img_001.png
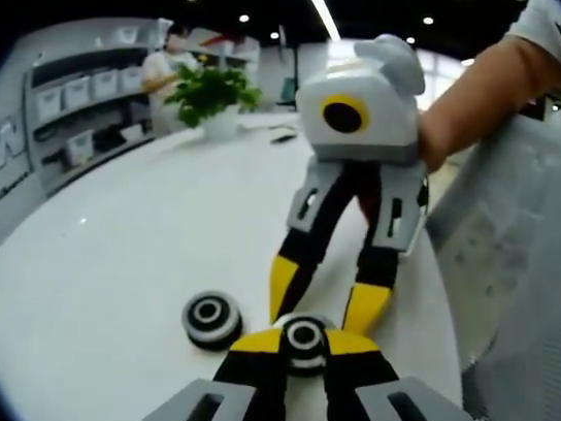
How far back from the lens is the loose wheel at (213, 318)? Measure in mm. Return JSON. {"answer_mm": 126}
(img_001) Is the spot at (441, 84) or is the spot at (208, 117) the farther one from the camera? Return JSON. {"answer": "spot at (441, 84)"}
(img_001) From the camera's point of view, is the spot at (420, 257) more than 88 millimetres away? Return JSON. {"answer": true}
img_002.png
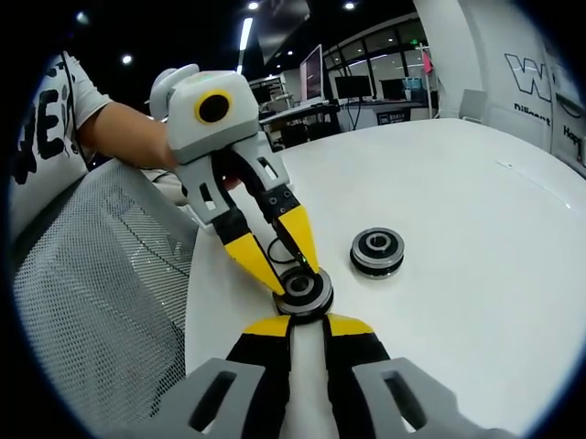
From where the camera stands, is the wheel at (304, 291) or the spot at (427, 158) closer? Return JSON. {"answer": "wheel at (304, 291)"}
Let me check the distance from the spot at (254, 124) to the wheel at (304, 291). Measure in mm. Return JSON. {"answer_mm": 137}
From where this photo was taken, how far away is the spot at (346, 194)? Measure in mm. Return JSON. {"answer_mm": 253}
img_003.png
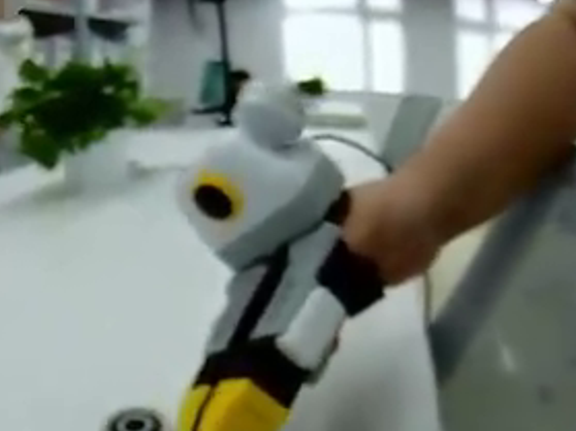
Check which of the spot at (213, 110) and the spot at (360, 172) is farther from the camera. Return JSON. {"answer": "spot at (213, 110)"}
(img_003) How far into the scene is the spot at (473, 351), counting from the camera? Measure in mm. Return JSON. {"answer_mm": 334}
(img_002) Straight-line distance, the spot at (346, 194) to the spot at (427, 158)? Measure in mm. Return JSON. {"answer_mm": 202}
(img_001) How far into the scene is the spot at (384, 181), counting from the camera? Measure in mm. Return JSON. {"answer_mm": 130}
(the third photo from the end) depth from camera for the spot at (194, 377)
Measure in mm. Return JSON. {"answer_mm": 104}
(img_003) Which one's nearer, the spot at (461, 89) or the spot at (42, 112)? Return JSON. {"answer": "spot at (42, 112)"}
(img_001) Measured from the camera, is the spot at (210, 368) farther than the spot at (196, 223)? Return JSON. {"answer": false}
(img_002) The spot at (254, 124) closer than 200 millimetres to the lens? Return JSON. {"answer": true}
